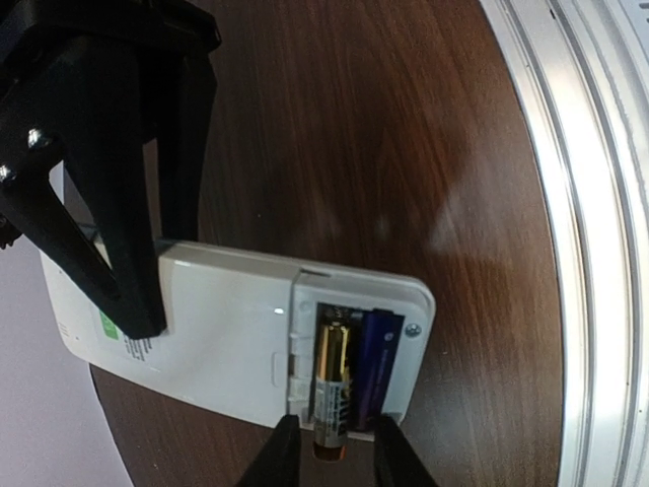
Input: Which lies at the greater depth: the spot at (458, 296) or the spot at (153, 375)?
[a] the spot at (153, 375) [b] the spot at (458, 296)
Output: b
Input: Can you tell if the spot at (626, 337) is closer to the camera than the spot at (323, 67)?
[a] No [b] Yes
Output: b
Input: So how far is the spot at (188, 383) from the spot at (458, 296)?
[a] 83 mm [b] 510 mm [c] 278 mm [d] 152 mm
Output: d
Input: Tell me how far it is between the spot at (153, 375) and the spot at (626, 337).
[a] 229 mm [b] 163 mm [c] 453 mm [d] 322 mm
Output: a
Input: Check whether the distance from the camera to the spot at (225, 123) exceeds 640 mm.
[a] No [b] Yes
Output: a
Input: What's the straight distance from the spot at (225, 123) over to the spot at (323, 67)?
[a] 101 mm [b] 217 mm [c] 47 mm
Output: a
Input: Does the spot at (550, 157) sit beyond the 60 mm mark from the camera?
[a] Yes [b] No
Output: a
